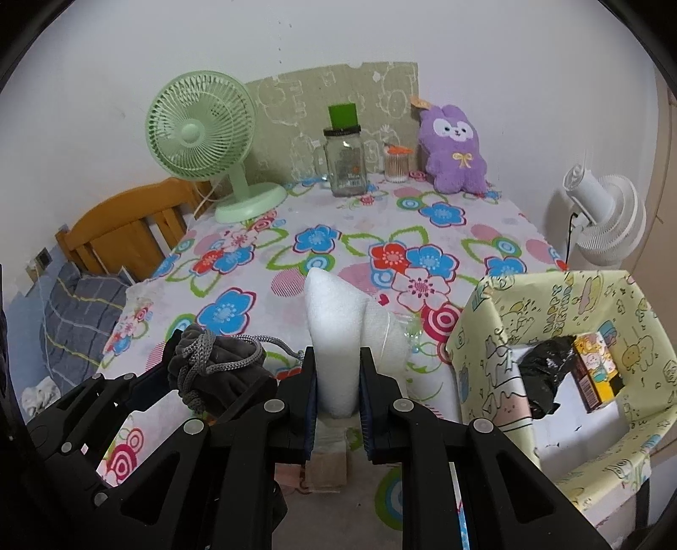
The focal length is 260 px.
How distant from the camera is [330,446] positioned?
0.172 metres

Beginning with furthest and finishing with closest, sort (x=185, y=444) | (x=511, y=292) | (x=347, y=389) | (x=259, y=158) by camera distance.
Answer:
(x=259, y=158) > (x=511, y=292) > (x=347, y=389) > (x=185, y=444)

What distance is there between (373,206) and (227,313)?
1.023 ft

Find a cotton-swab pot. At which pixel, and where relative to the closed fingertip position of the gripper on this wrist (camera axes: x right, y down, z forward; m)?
(398, 165), offset (0.131, -0.302, 0.373)

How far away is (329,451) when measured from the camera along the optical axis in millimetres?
168

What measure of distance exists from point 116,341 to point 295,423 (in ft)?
1.313

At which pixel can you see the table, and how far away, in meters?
[347,220], 0.427 meters

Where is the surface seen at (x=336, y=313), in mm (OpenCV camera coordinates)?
(0, 10, 110)

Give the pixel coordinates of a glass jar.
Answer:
(345, 163)

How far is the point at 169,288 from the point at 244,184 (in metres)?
0.278

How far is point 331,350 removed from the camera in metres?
0.102

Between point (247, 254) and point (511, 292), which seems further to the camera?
point (247, 254)

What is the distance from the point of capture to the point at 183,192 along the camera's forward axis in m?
0.592

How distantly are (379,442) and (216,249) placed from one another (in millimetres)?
444

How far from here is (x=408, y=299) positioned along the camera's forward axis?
0.282 m

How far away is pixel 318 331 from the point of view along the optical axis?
0.352 feet

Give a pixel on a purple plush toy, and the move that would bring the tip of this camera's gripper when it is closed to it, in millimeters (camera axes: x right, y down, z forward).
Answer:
[455,148], offset (235, -317, 295)

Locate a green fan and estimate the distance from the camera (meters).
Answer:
(203, 140), 0.339 meters

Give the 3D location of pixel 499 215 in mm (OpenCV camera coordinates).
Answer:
(295, -133, 391)

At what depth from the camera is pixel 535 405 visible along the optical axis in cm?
12.5

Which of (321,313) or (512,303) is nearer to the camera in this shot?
(321,313)

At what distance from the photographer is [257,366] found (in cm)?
12.3
